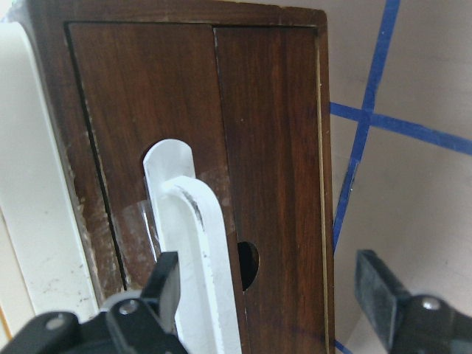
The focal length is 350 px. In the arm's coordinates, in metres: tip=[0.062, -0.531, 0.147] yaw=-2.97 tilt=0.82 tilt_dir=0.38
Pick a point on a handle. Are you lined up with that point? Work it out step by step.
Handle: pixel (209, 291)
Spot straight below the gripper: (406, 177)
Gap right in the image: about -0.028 m
Gap up in the image: about -0.027 m
Image right, in the arm's axes = (cos(yaw), sin(yaw)) = (cos(-2.97), sin(-2.97)) = (-0.985, -0.171)
Image up, in the arm's axes = (-sin(yaw), cos(yaw)) = (0.171, -0.985)
Move = gap right * image right + gap up * image up = -0.028 * (-0.985, -0.171) + (-0.027) * (0.171, -0.985) = (0.023, 0.031) m
New position = tip + move = (0.062, -0.531) + (0.023, 0.031) = (0.085, -0.500) m
Length of the move = sqrt(0.023^2 + 0.031^2) = 0.039 m
Lined up (within 0.02 m)? 0.039 >= 0.02, so no
